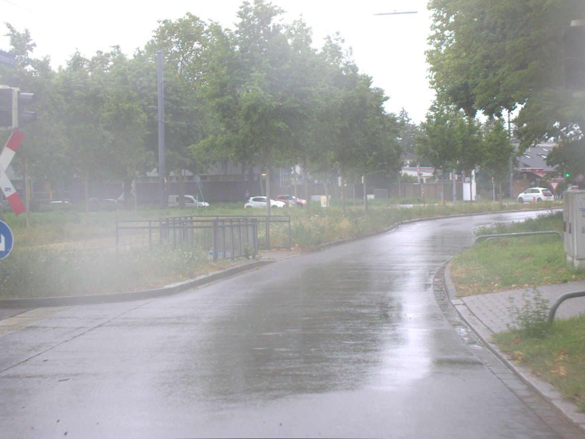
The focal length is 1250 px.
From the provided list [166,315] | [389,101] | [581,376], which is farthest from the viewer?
[389,101]

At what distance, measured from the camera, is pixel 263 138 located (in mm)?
36832

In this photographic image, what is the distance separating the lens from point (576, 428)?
27.3 feet

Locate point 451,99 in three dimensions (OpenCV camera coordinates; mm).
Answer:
(7852, -5905, 62042)

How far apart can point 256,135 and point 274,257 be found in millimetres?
8324

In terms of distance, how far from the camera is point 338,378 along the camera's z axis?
10.3m

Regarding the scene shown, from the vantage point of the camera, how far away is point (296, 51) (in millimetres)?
36744

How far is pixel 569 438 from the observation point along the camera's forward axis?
801 cm

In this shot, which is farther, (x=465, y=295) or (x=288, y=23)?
(x=288, y=23)

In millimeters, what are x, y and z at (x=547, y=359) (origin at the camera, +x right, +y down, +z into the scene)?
(2223, 1212, 10979)

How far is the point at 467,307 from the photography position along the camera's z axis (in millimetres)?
16984

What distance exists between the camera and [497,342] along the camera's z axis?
1269 cm

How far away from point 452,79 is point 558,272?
42.0 metres

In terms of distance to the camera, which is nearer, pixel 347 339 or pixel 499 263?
pixel 347 339

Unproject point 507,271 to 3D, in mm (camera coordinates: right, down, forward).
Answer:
(3739, 905, 21858)

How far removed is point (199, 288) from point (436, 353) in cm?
918

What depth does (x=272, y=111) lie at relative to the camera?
3562 cm

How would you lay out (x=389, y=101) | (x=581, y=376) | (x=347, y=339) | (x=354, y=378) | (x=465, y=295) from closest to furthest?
(x=581, y=376), (x=354, y=378), (x=347, y=339), (x=465, y=295), (x=389, y=101)

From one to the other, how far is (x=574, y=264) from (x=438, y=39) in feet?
141

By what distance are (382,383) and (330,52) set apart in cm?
3389

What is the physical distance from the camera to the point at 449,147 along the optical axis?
7557 cm

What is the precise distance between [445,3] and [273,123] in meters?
26.0

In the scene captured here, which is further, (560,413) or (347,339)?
(347,339)
